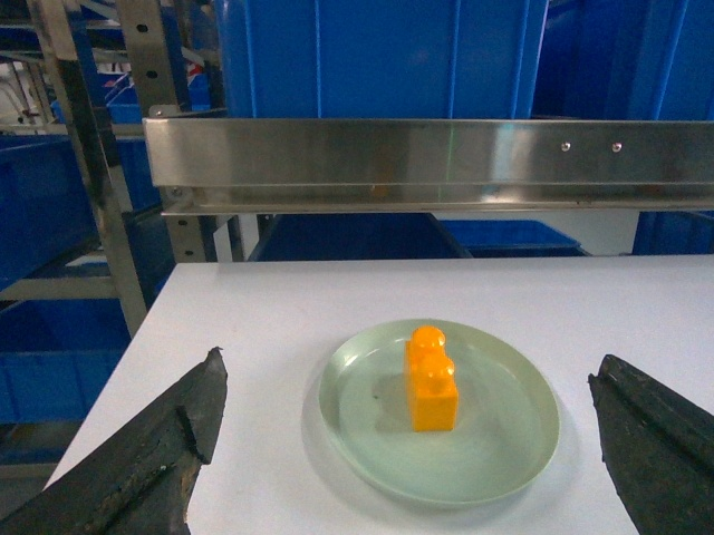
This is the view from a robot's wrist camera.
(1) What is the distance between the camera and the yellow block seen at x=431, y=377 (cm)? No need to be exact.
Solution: approx. 31 centimeters
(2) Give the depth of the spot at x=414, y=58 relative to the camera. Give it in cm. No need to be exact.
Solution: approx. 43 centimeters
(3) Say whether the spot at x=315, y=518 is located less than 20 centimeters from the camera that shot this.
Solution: no
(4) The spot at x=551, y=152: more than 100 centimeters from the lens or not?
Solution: no
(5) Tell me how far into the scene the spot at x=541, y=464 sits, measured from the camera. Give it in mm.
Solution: approx. 294 millimeters
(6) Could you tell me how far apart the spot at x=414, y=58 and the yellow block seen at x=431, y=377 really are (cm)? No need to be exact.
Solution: approx. 31 centimeters
